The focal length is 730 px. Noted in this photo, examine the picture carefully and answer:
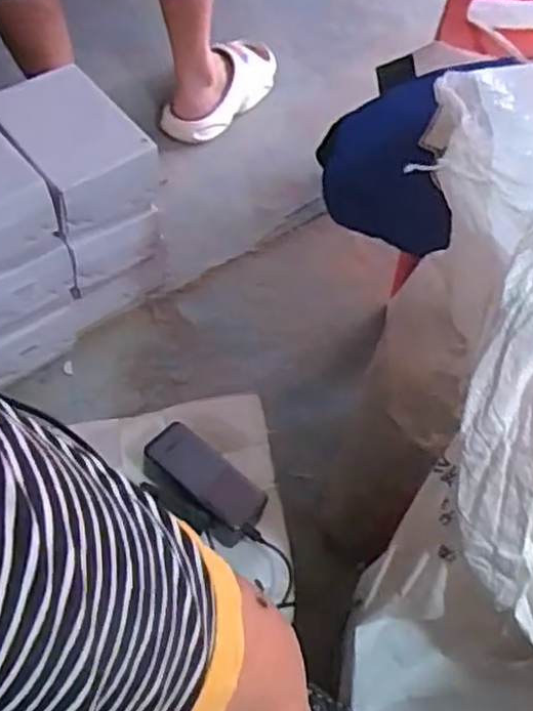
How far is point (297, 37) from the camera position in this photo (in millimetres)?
1509

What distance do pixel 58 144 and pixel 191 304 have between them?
33.6cm

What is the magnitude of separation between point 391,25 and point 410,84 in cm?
60.9

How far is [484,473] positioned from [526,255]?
0.134 meters

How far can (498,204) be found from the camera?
1.667ft

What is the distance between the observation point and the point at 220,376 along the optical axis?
3.498 feet

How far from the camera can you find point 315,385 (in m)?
1.058

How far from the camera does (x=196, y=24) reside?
1.079 m

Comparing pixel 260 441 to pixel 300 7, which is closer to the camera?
pixel 260 441

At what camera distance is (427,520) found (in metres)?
0.528

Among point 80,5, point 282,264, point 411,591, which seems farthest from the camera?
point 80,5

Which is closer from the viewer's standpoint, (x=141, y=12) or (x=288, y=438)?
(x=288, y=438)

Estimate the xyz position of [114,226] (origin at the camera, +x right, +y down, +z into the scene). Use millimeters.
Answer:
(-186, -156, 896)

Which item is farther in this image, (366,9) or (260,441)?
(366,9)

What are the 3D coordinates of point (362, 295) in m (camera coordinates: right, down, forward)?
(0.150, -0.093, 1.148)

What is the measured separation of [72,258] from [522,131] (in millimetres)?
581

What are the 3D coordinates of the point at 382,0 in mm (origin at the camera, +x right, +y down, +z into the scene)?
(232, -709, 1499)

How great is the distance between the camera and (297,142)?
1.293 metres

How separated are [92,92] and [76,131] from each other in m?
0.070

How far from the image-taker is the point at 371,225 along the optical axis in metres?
0.967

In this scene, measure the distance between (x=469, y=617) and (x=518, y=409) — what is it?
0.939ft

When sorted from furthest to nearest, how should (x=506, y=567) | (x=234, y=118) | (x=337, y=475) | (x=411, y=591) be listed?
(x=234, y=118), (x=337, y=475), (x=411, y=591), (x=506, y=567)

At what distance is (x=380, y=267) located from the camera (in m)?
1.179
